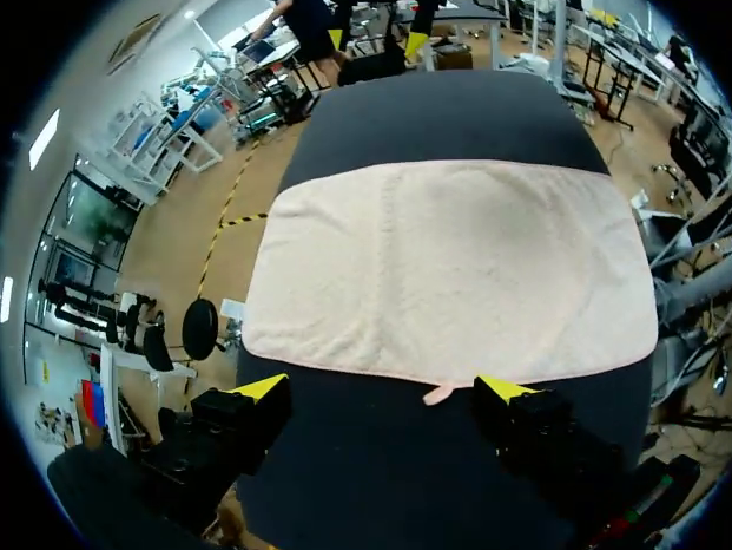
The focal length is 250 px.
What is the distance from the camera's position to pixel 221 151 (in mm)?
2266

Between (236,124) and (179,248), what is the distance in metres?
1.443

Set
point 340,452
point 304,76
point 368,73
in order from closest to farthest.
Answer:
point 340,452 → point 368,73 → point 304,76

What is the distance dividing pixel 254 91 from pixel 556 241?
277.3 cm

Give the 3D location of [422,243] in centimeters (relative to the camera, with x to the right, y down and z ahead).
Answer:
(7.7, -4.3, 33.6)

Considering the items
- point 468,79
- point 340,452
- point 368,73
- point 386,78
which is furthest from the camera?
point 368,73

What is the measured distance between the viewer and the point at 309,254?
392mm

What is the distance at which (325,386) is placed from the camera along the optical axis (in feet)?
1.015

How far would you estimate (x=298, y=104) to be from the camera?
6.277 feet

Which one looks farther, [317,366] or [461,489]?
[317,366]

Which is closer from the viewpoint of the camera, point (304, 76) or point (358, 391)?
point (358, 391)

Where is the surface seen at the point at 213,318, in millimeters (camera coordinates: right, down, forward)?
(-674, 182, 946)

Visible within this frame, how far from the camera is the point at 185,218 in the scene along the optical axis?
1978 millimetres

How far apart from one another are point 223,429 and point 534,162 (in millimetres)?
493

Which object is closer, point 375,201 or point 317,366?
point 317,366

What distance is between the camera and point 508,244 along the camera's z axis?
295 millimetres

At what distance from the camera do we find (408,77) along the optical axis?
1.726 ft

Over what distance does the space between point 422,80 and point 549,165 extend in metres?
0.410

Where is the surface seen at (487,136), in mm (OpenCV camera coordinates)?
(222, -262, 374)

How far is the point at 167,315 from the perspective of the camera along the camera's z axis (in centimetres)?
158.4

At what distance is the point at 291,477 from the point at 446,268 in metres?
0.380

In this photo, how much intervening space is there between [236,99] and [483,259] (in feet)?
8.845

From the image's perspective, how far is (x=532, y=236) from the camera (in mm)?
287
